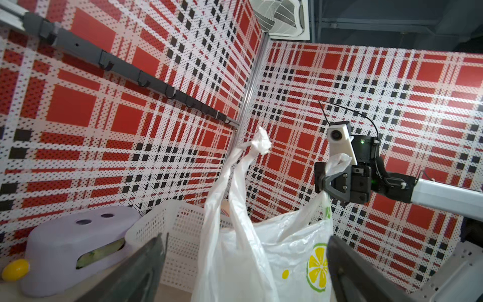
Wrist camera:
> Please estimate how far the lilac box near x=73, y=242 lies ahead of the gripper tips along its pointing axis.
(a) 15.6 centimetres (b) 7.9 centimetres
a
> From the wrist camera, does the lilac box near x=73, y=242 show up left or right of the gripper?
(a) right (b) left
b
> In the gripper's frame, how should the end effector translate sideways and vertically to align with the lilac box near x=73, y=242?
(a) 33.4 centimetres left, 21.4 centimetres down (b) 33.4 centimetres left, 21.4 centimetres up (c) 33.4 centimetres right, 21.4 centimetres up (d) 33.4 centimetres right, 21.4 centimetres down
a
